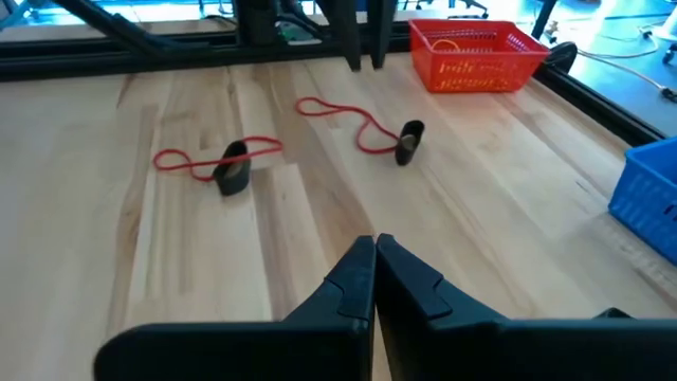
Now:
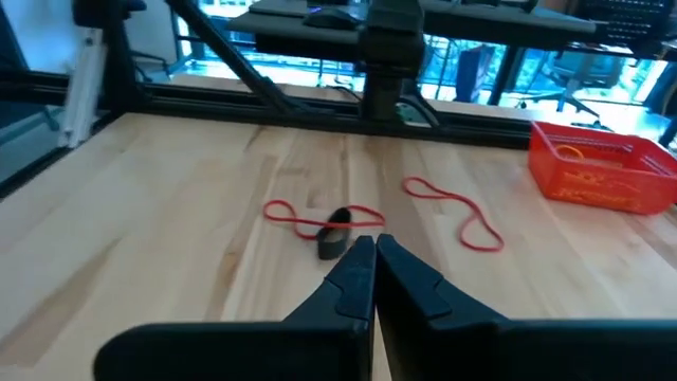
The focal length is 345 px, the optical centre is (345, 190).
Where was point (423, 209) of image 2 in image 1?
[319, 126]
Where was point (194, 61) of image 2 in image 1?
[33, 11]
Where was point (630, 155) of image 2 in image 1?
[497, 38]
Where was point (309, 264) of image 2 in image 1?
[214, 204]
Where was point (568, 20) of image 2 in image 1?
out of view
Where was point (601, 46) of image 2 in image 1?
out of view
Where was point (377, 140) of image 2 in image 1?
[263, 66]
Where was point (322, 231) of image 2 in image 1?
[218, 168]
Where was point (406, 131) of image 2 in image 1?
[292, 52]
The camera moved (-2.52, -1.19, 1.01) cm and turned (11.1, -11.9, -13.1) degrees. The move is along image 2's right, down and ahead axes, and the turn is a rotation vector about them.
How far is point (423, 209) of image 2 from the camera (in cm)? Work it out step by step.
In image 1: (319, 126)
Lens distortion: small
Corrected for the turn = (319, 126) rotated by (-11.1, 11.9, 13.1) degrees = (398, 197)
Disparity in x = 398 - 423 = -25 px
Pixels from centre = 398 - 345 = 53 px
Depth = (focal length * move right - pixels from centre * move ahead) / disparity = (345 * (-2.52) - 53 * 1.01) / (-25) = (-869.4 - 53.53) / (-25) = -922.93 / (-25) = 36.9 cm
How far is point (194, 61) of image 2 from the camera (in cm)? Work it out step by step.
In image 1: (33, 11)
Lens distortion: small
Corrected for the turn = (33, 11) rotated by (-11.1, 11.9, 13.1) degrees = (192, 61)
Disparity in x = 192 - 194 = -2 px, too small to triangulate
Estimated depth ≈ 323.2 cm
